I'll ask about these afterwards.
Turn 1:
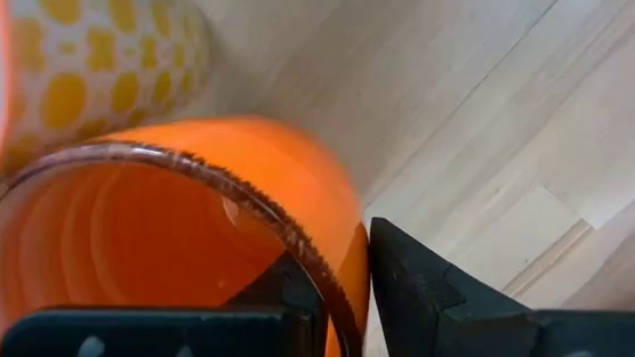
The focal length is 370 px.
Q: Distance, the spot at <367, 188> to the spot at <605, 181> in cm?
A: around 12.8cm
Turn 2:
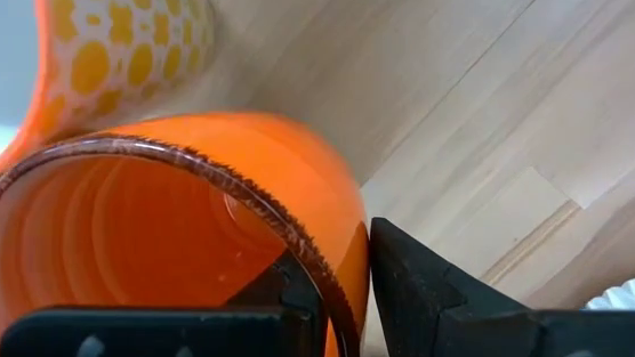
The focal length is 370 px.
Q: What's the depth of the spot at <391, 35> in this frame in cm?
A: around 19.9cm
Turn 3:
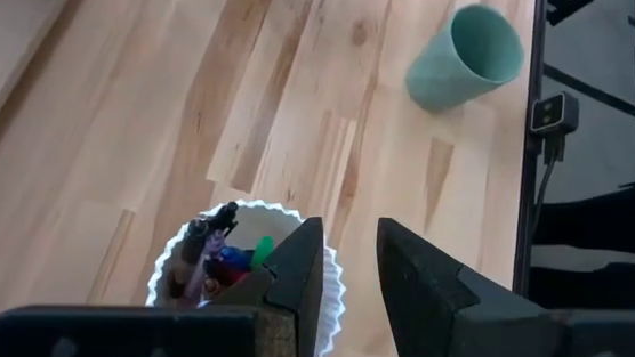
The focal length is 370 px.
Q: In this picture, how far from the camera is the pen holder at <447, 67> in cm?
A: around 36.5cm
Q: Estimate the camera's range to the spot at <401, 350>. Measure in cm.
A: around 8.2cm
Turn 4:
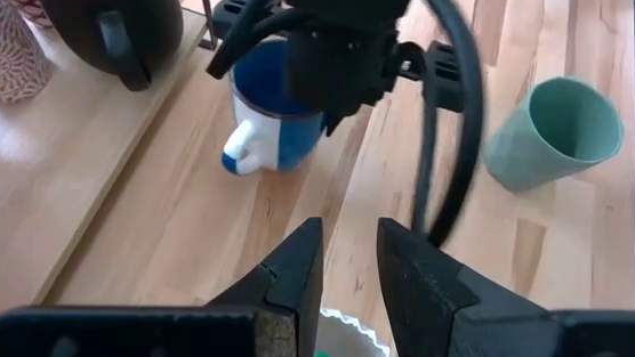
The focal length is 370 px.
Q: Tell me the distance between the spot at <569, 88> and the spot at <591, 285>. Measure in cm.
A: around 20.0cm
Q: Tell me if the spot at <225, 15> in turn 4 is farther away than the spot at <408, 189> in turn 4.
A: no
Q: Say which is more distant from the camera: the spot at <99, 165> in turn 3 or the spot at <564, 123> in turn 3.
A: the spot at <564, 123> in turn 3
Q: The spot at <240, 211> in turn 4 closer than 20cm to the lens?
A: no
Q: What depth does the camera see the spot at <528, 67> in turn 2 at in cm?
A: around 19.4cm
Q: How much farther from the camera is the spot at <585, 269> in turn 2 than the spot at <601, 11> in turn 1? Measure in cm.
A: 4.8cm
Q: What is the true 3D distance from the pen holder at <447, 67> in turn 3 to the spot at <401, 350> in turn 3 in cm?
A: around 33.8cm
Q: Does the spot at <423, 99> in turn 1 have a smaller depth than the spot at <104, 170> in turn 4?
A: yes
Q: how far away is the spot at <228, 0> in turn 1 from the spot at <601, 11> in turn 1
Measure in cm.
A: around 18.8cm
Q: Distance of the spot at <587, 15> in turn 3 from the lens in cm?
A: around 197.6cm
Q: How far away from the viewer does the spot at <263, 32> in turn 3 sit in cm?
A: around 39.9cm
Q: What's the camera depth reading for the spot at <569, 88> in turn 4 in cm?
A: around 34.3cm
